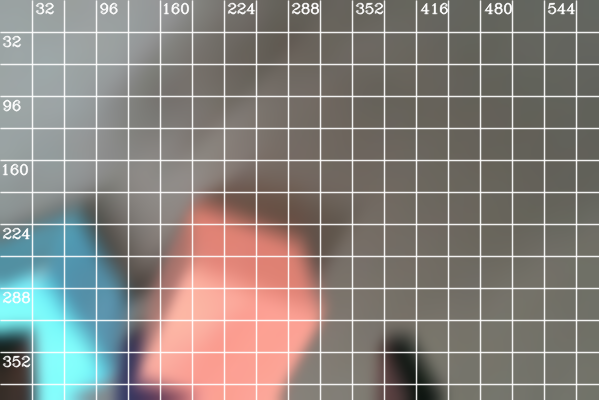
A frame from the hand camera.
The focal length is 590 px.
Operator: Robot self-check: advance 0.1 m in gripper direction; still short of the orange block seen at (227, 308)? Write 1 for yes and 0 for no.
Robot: 0
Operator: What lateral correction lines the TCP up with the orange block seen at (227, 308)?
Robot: Roughly 0.004 m right.
